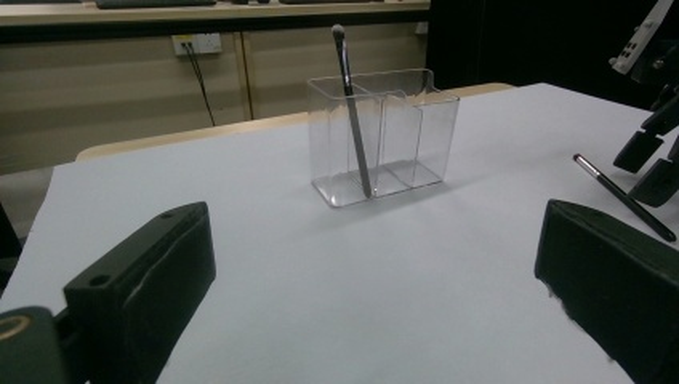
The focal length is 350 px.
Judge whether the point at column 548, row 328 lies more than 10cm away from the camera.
yes

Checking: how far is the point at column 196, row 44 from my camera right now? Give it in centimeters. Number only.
130.2

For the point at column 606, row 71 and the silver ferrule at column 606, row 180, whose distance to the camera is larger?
point at column 606, row 71

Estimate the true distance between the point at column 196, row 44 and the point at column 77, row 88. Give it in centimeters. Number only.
43.7

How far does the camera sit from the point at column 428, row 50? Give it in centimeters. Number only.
142.2

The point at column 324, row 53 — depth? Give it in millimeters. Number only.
1609

